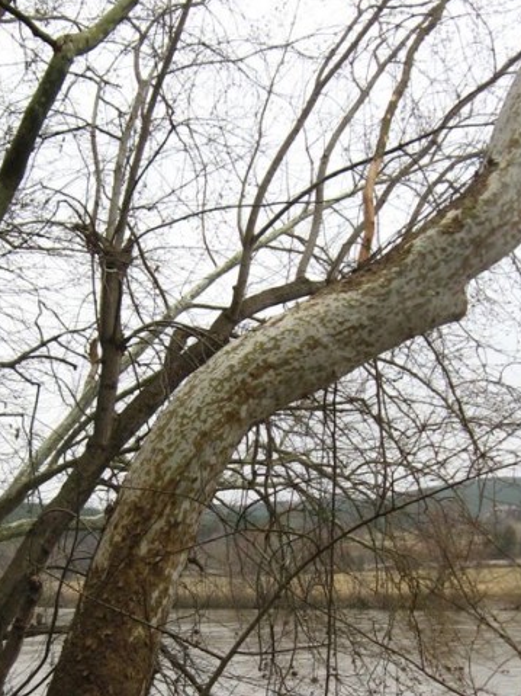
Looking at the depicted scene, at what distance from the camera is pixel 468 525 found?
22.4 feet

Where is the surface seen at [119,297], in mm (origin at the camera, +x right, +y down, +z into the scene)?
(-779, -278, 7215)

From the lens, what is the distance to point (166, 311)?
8.19m

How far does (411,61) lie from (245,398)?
10.8 feet

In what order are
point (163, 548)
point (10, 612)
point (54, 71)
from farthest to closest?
1. point (10, 612)
2. point (54, 71)
3. point (163, 548)

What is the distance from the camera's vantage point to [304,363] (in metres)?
5.59

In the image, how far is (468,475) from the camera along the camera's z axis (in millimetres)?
5903

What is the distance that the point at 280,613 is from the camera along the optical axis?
8354 mm

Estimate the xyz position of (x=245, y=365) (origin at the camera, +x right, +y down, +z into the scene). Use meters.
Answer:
(-0.06, 0.08, 5.56)

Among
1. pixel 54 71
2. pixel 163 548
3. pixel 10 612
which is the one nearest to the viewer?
pixel 163 548

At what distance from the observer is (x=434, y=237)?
5695 mm

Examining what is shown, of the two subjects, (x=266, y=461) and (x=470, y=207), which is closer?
(x=470, y=207)

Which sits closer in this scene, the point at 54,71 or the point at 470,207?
the point at 470,207

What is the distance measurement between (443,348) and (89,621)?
3.50 metres

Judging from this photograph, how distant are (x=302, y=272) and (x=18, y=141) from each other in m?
1.94

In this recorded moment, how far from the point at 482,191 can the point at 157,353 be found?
3.12m

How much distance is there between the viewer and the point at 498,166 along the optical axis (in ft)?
19.1

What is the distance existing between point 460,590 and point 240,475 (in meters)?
2.00

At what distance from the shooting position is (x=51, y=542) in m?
7.29

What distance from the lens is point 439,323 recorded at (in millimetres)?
5910

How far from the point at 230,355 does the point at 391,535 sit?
207cm

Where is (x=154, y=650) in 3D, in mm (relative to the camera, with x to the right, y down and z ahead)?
(-440, 1254, 5309)
